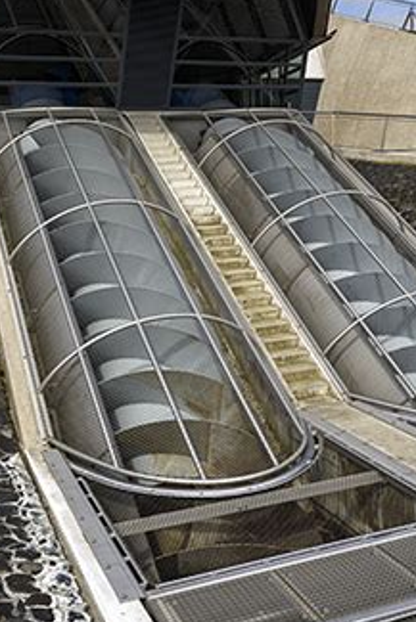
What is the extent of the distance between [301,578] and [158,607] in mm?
1094

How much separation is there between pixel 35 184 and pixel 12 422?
4385 millimetres

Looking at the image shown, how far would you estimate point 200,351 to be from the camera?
9.65 meters

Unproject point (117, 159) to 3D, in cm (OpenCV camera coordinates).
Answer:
(-147, -248, 1307)

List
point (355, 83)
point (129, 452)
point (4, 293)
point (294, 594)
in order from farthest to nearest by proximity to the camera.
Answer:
point (355, 83) > point (4, 293) > point (129, 452) > point (294, 594)

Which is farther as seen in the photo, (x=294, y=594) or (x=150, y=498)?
(x=150, y=498)

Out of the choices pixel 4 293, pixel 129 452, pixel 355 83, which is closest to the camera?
pixel 129 452

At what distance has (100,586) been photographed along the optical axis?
242 inches

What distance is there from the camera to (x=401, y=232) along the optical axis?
1258 cm

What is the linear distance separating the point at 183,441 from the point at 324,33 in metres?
12.4

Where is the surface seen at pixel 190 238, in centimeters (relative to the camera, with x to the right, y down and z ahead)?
(-25, -107, 1179)

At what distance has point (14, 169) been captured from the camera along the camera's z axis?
1253cm

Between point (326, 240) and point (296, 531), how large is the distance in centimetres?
565

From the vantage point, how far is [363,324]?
10.9 meters

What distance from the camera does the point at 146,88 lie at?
15900 mm

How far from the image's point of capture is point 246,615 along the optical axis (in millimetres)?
5753

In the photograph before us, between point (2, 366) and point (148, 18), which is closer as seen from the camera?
point (2, 366)

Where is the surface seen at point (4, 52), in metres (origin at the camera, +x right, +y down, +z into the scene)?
(-4.61, -5.86, 17.97)

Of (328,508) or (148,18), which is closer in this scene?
(328,508)

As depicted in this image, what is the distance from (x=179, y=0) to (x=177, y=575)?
1174cm

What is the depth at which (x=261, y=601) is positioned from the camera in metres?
5.92

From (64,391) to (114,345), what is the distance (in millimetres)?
770

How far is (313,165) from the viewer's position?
13.7 meters
